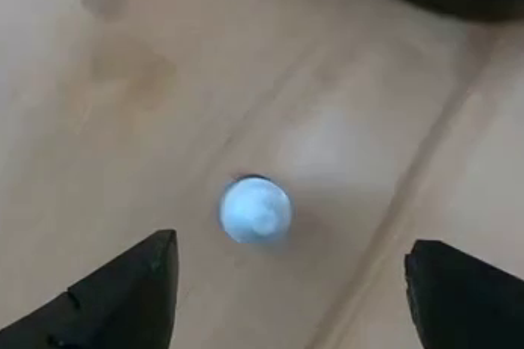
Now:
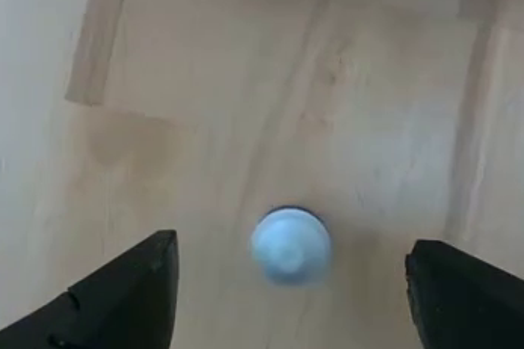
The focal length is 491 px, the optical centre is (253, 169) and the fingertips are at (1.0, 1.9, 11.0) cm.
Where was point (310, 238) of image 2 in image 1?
[281, 208]
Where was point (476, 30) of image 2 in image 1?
[456, 83]
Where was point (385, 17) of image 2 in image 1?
[392, 45]
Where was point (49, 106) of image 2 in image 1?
[63, 4]
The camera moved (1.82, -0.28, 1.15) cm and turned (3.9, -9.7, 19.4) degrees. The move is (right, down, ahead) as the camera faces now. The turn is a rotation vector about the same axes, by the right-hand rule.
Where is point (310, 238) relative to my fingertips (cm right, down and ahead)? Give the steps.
Same point in image 1: (281, 208)
Lens distortion: small
Corrected for the turn = (281, 208) rotated by (-3.9, 9.7, -19.4) degrees = (383, 217)
Disparity in x = 383 − 310 = 73 px
Pixels from centre = 383 − 253 = 130 px
Depth = (focal length × move right − pixels from centre × move ahead) / disparity = (491 × 1.82 − 130 × 1.15) / 73 = (893.62 − 149.5) / 73 = 744.12 / 73 = 10.2 cm
Right of the camera = (x − centre x) × depth / focal length = (310 − 253) × 10.2 / 491 = 1.2 cm
Down from the camera = (y − centre y) × depth / focal length = (238 − 169) × 10.2 / 491 = 1.4 cm
Offset = (right, down, depth) − fingertips = (1.2, 1.4, 10.2) − (1.0, 1.9, 11.0) = (0.2, -0.5, -0.8) cm
If I closed now, would that point be between the fingertips? yes
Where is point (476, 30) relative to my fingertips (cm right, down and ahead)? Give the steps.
Same point in image 1: (456, 83)
Lens distortion: small
Corrected for the turn = (456, 83) rotated by (-3.9, 9.7, -19.4) degrees = (517, 30)
Disparity in x = 517 − 476 = 41 px
Pixels from centre = 517 − 253 = 264 px
Depth = (focal length × move right − pixels from centre × move ahead) / disparity = (491 × 1.82 − 264 × 1.15) / 41 = (893.62 − 303.6) / 41 = 590.02 / 41 = 14.4 cm
Right of the camera = (x − centre x) × depth / focal length = (476 − 253) × 14.4 / 491 = 6.5 cm
Down from the camera = (y − centre y) × depth / focal length = (30 − 169) × 14.4 / 491 = -4.1 cm
Offset = (right, down, depth) − fingertips = (6.5, -4.1, 14.4) − (1.0, 1.9, 11.0) = (5.5, -6.0, 3.4) cm
If I closed now, would that point be between the fingertips? no
